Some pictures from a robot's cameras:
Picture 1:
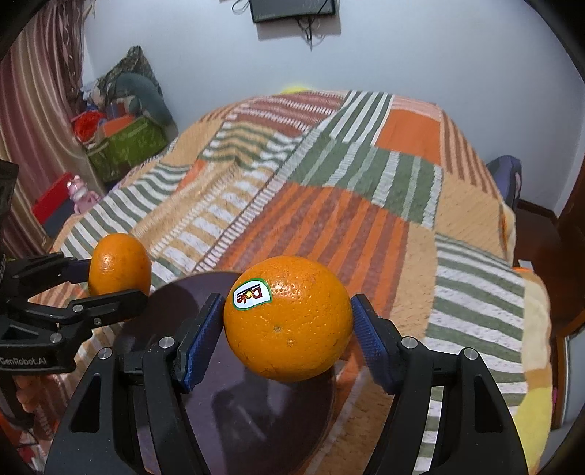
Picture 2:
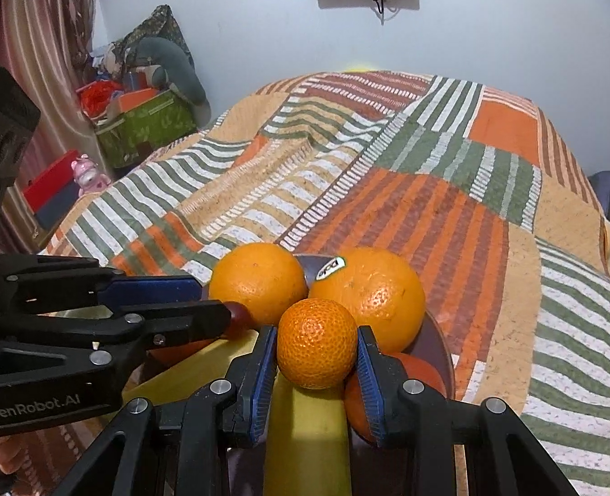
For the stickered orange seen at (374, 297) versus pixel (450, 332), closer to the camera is the stickered orange seen at (374, 297).
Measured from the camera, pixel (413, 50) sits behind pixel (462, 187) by 61.3 centimeters.
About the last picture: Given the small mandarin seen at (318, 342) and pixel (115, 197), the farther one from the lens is pixel (115, 197).
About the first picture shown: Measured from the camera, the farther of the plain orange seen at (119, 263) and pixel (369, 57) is pixel (369, 57).
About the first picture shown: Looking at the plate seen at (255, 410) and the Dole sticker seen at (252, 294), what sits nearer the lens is the Dole sticker.
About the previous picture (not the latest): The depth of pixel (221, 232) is 24.9 centimeters.
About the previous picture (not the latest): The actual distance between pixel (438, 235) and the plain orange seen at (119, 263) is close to 30.6 centimeters.
